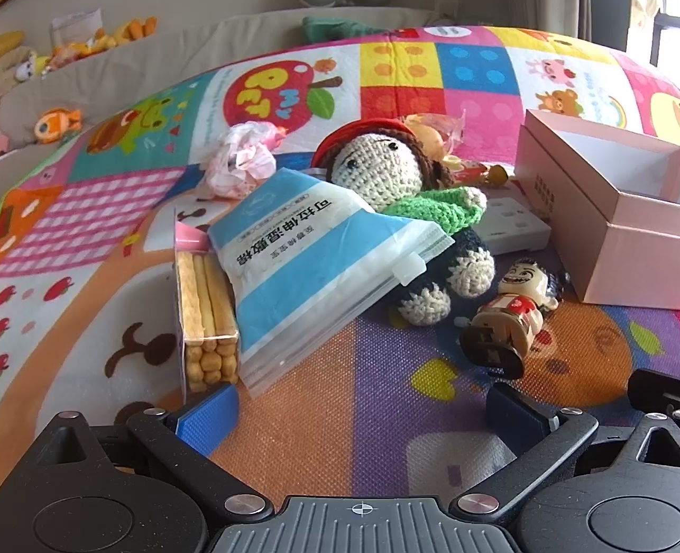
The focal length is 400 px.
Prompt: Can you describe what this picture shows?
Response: A black gripper with blue-padded jaws faces a pile of toys, packages and a box on a colorful cartoon-printed mat.

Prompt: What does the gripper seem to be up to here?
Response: It seems to be approaching a cluster of assorted items with its jaws open, perhaps to pick one up.

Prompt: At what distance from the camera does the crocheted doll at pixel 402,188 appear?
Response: approx. 20.7 cm

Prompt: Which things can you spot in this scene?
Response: There's a crocheted doll, a blue and white zip bag with Chinese text, a pack of stick-shaped snacks, a small cartoonish figurine, an open pink box, a crumpled pink and white bundle, a flat white object, and some toys in the background.

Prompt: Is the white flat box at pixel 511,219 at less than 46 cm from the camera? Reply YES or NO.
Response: YES

